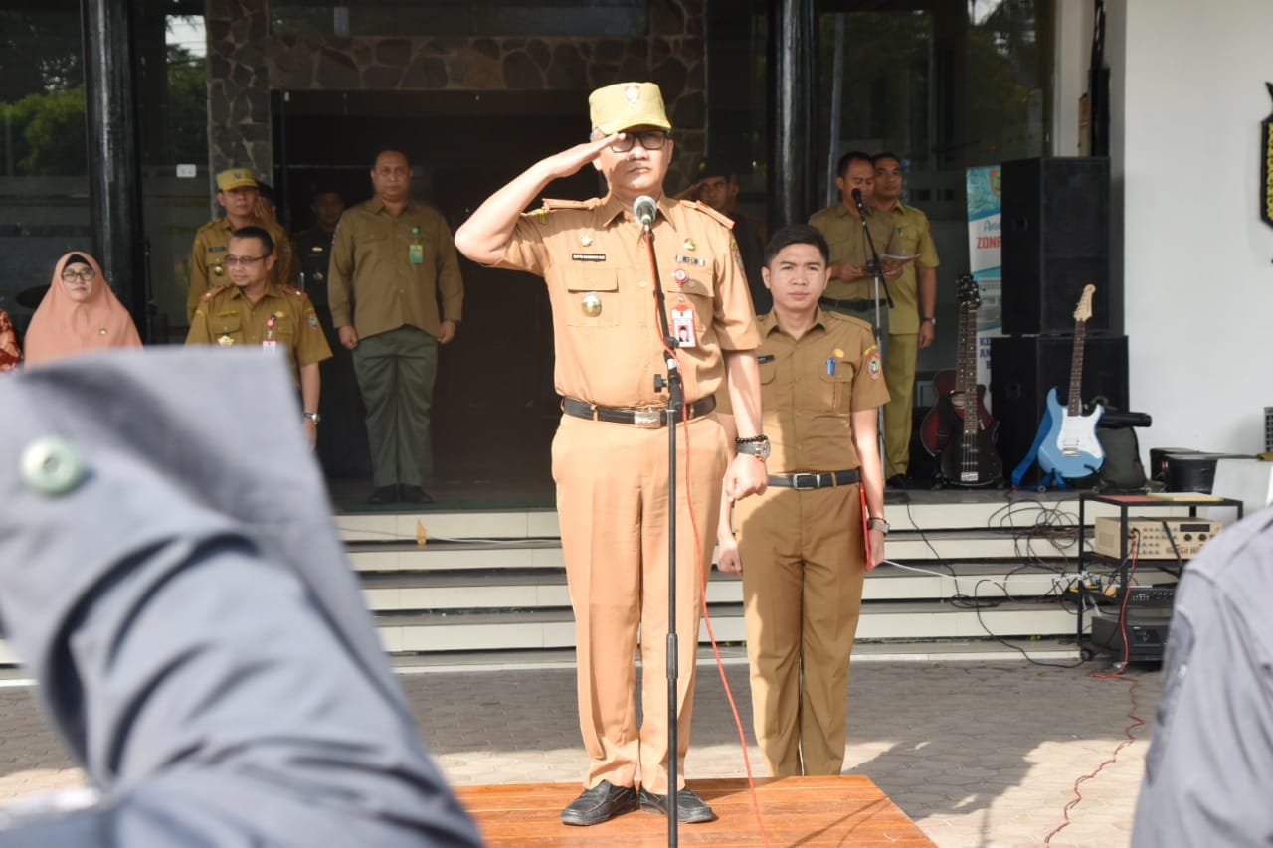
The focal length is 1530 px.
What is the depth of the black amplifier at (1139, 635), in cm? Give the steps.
Opposite edges: (1089, 636), (1166, 641)
Actual size ≈ 33.3 cm
Apparent size = √((1166 − 1089)² + (641 − 636)²) = 77 px
Depth = focal length × actual size ÷ apparent size = 1530 × 33.3 ÷ 77 = 661.7 cm
